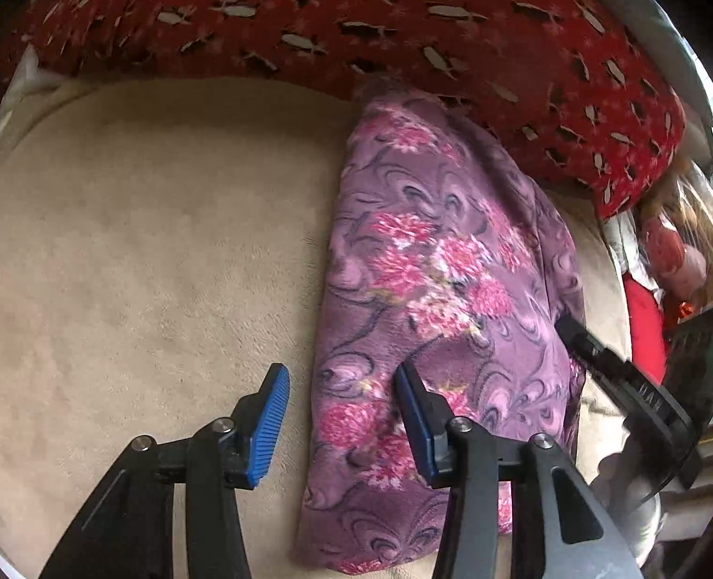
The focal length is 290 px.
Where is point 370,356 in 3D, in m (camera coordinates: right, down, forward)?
(0.006, 0.028, 0.118)

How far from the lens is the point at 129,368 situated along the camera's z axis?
0.115 m

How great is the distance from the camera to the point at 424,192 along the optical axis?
0.148 meters

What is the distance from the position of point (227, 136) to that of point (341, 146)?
0.091 meters

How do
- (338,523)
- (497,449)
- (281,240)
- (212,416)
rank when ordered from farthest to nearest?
(281,240)
(212,416)
(338,523)
(497,449)

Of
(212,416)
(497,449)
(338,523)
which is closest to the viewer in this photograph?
(497,449)

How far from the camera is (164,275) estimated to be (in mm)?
137

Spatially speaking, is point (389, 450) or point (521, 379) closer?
point (389, 450)

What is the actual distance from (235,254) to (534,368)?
18.7 cm

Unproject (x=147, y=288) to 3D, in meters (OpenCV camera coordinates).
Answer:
(-0.117, -0.001, 0.131)

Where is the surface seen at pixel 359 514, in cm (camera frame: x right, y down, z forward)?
(0.3, 9.2, 9.2)

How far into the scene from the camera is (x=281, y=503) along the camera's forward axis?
114mm

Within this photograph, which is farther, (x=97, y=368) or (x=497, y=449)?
(x=97, y=368)

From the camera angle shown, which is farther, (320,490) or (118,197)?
(118,197)

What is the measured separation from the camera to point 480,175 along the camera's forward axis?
18.3 centimetres

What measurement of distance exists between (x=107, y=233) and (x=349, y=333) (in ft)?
0.555

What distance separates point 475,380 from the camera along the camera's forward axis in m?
0.119

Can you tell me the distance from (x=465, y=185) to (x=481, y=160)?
4.5 centimetres

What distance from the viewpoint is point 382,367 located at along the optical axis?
0.117 meters

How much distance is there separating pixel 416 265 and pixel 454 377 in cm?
5.3

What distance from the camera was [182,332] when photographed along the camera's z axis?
130 millimetres

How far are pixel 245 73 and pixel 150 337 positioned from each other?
308 mm

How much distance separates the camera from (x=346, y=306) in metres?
0.127
